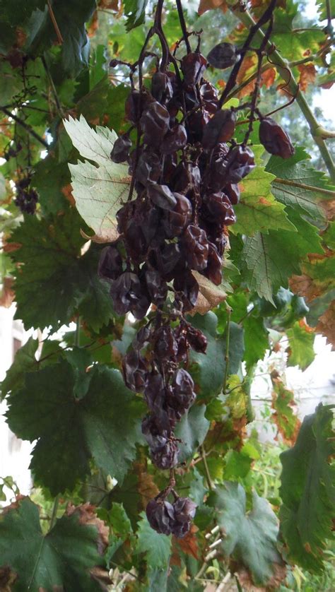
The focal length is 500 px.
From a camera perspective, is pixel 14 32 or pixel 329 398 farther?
pixel 329 398

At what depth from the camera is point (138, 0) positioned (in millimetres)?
438

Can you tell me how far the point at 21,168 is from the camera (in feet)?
3.30

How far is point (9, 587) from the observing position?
0.55m

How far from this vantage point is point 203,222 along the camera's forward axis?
0.34 m

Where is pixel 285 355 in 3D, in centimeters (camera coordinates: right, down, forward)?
(35, 18, 149)

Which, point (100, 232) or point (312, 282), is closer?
point (100, 232)

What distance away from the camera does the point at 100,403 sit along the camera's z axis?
2.11 ft

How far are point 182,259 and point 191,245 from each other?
2 centimetres

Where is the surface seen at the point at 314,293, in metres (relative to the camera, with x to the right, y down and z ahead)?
(0.18, 0.00, 0.62)

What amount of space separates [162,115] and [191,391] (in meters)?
0.19

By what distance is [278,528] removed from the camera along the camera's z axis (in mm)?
861

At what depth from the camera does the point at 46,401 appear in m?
0.65

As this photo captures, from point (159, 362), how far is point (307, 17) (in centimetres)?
77

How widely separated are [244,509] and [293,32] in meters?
0.75

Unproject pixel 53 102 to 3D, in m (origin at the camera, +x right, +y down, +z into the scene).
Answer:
(-0.17, -0.29, 0.76)

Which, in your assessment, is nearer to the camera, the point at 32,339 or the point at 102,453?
the point at 102,453

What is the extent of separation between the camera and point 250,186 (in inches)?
17.9

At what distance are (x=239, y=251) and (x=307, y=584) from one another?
1033 mm

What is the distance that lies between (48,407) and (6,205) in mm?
681

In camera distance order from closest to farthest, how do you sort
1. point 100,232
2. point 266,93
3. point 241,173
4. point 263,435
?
point 241,173 < point 100,232 < point 266,93 < point 263,435

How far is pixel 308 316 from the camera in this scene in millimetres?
744

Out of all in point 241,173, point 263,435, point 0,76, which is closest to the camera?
point 241,173
